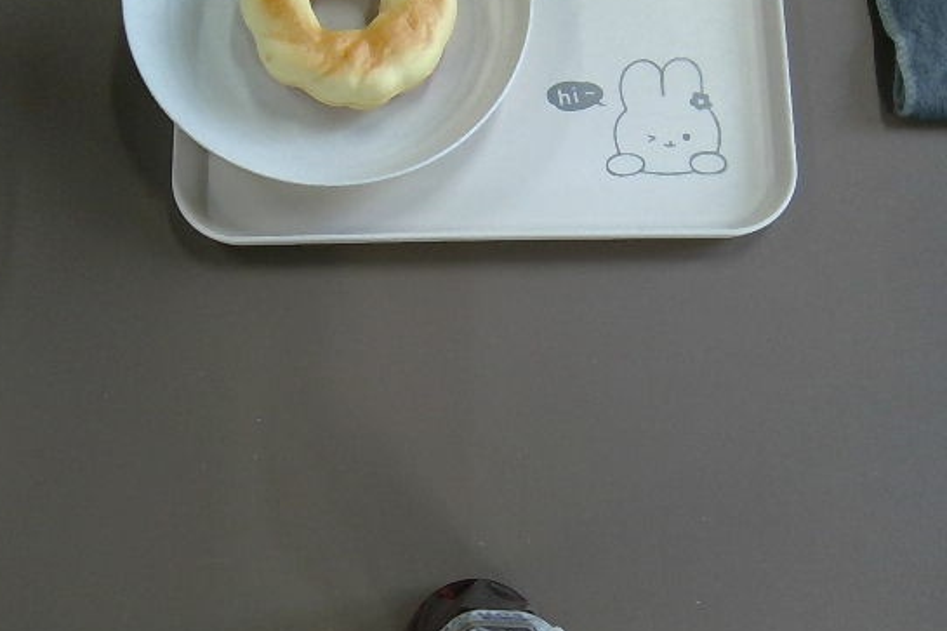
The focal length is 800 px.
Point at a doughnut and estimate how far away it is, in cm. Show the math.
Pixel: (350, 68)
Endpoints: (256, 41), (447, 41)
Apparent span = 447 − 256 = 191 px
True span ≈ 9.3 cm
Distance from the camera = focal length × true span ÷ apparent span = 800 × 9.3 ÷ 191 = 39.0 cm
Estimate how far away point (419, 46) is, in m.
0.39
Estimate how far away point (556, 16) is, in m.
0.42
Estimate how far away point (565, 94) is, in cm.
41.4
